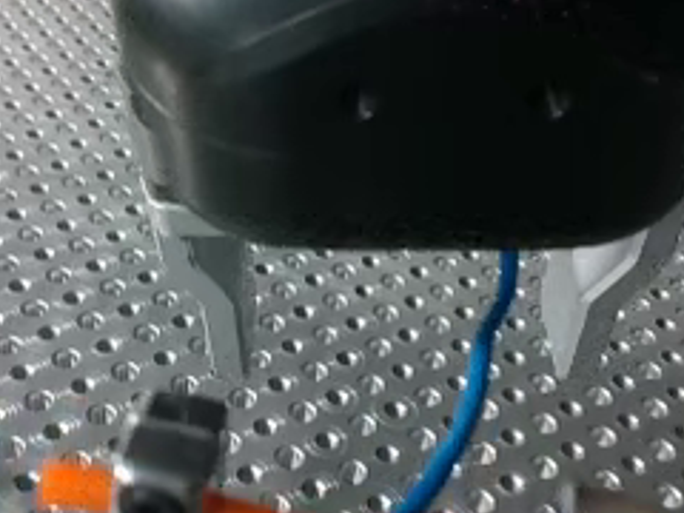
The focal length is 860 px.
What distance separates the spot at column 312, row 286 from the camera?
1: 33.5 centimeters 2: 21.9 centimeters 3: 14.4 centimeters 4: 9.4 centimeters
1
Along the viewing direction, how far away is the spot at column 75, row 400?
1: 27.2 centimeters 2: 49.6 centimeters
1
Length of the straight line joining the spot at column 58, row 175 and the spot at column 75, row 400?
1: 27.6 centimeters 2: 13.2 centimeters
2
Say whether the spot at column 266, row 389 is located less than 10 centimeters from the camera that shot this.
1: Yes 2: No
2
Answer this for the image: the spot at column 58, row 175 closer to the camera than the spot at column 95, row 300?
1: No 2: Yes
1
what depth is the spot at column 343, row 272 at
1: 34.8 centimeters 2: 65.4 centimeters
1
